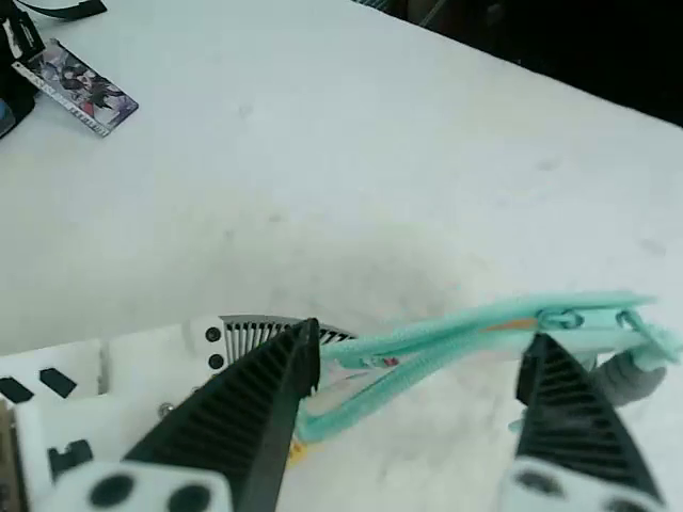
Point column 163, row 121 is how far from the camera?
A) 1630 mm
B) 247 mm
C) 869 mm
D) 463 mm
D
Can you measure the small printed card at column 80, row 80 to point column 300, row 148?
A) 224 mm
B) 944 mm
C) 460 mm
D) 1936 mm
A
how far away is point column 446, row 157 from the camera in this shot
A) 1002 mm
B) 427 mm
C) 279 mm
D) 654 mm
B
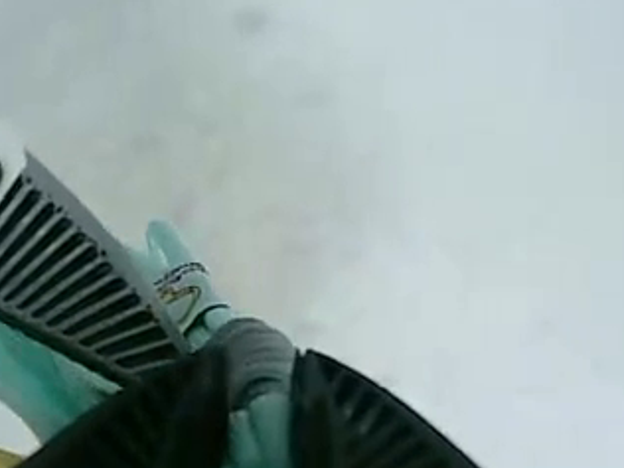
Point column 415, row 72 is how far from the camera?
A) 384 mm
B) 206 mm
A
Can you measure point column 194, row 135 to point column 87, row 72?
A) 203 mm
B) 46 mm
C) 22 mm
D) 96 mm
B
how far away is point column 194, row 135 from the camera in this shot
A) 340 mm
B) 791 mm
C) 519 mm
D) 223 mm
A
